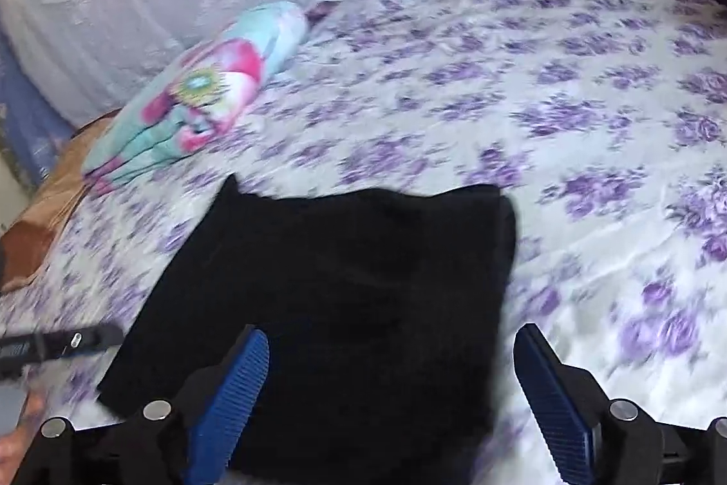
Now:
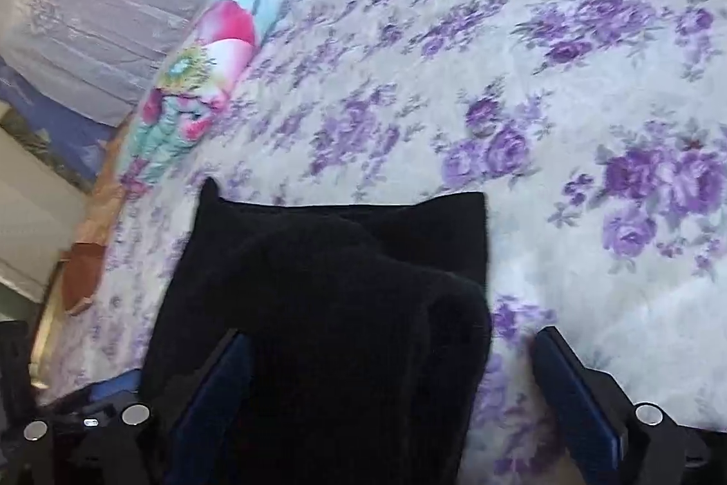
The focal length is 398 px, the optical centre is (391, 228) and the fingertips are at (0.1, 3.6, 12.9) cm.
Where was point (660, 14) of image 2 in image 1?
[600, 118]
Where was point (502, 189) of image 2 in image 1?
[506, 192]
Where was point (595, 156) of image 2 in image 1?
[559, 179]
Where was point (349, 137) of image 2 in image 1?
[380, 163]
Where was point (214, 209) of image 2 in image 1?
[233, 200]
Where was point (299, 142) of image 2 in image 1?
[325, 163]
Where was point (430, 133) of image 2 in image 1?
[453, 164]
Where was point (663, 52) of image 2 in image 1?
[599, 136]
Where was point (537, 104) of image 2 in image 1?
[525, 155]
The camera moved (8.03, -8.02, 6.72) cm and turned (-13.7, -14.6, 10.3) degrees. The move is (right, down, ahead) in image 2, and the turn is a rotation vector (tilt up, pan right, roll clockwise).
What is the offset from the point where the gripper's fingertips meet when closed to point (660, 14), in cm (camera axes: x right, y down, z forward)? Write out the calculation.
Same point in image 1: (600, 118)
Lens distortion: too large to triangulate
Estimated depth ≈ 12.0 cm
Right of the camera ≈ 11.3 cm
Down from the camera ≈ -9.0 cm
From the fingertips = (right, down, depth) − fingertips = (11.3, -9.0, 12.0) − (0.1, 3.6, 12.9) = (11.2, -12.6, -0.9) cm
Between the fingers? no
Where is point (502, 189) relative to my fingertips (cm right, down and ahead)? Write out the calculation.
Same point in image 1: (506, 192)
Lens distortion: small
Without the rotation = (506, 192) rotated by (13.7, 14.6, -10.3) degrees = (619, 47)
Disparity in y = 47 − 189 = -142 px
Pixels from centre = 47 − 228 = -181 px
Depth = (focal length × move down − pixels from centre × move ahead) / disparity = (398 × (-8.02) − (-181) × 6.72) / (-142) = (-3191.96 − (-1216.32)) / (-142) = -1975.64 / (-142) = 13.9 cm
Right of the camera = (x − centre x) × depth / focal length = (502 − 391) × 13.9 / 398 = 3.9 cm
Down from the camera = (y − centre y) × depth / focal length = (189 − 228) × 13.9 / 398 = -1.4 cm
From the fingertips = (right, down, depth) − fingertips = (3.9, -1.4, 13.9) − (0.1, 3.6, 12.9) = (3.8, -5.0, 1.0) cm
Between the fingers? no
